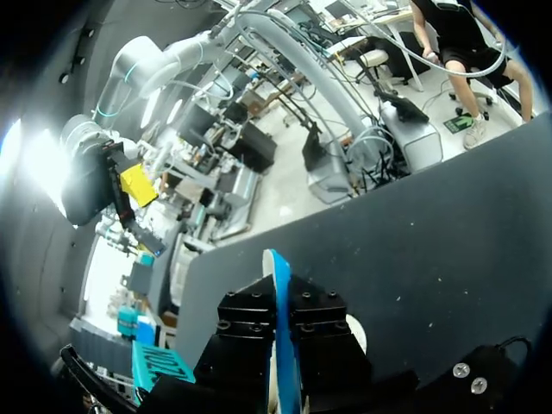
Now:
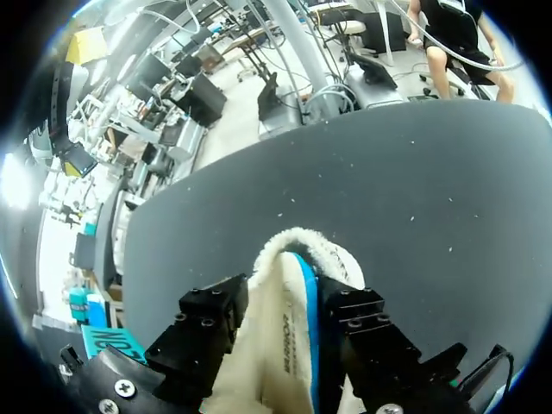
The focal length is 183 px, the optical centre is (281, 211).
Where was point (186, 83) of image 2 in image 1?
[235, 131]
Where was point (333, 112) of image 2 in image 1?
[375, 155]
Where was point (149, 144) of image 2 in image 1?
[206, 189]
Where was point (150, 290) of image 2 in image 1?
[203, 326]
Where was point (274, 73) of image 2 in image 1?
[314, 122]
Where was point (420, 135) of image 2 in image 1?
[420, 215]
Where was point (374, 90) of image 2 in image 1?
[409, 126]
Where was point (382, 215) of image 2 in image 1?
[373, 294]
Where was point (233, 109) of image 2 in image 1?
[283, 156]
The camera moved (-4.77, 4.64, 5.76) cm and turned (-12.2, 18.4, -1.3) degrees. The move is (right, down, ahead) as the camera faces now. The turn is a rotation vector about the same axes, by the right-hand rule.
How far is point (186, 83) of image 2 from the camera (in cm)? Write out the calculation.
In image 1: (235, 131)
Lens distortion: too large to triangulate
Estimated depth ≈ 141.3 cm
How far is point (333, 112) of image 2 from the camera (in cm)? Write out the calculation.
In image 1: (375, 155)
Lens distortion: too large to triangulate
Estimated depth ≈ 86.8 cm
